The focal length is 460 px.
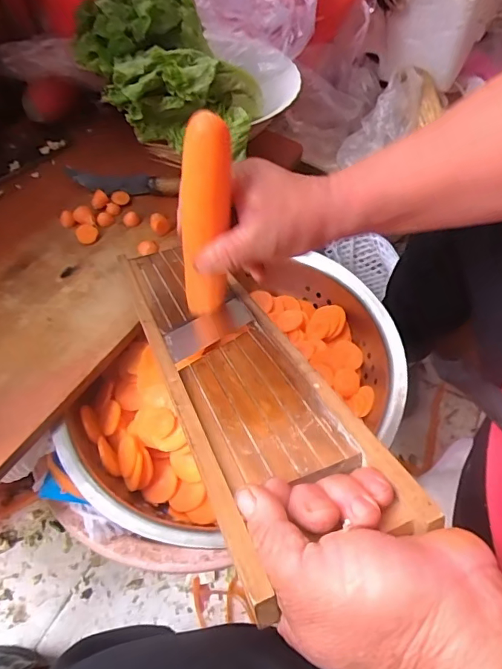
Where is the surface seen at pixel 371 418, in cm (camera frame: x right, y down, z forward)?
(12.6, 8.8, 47.9)

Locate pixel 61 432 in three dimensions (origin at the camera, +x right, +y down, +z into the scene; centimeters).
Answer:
(-18.2, 9.4, 44.1)

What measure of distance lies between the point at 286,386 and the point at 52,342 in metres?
0.279

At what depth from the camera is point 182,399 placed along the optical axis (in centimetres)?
30.3

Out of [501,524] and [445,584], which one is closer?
[445,584]

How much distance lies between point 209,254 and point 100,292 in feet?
0.752

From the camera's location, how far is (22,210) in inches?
22.45

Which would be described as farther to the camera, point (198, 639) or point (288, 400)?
point (288, 400)

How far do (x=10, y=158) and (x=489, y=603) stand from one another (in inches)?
27.22

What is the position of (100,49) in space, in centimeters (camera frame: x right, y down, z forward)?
(-18.0, -34.1, 54.9)

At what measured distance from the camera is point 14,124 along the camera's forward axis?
65.4 cm

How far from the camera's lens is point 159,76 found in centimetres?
49.5

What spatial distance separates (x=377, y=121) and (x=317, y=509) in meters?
0.676

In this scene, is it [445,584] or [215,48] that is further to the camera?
[215,48]

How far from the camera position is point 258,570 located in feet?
0.667

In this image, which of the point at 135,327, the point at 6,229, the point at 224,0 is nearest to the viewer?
the point at 135,327

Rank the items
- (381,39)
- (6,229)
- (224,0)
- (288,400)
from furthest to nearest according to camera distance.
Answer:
(381,39) → (224,0) → (6,229) → (288,400)

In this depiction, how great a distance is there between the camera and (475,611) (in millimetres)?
168

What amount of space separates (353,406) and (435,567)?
1.077 feet

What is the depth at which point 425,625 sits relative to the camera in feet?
0.546

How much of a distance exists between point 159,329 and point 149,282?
0.093m

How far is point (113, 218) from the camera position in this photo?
562 mm

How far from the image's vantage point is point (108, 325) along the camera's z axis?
489 mm
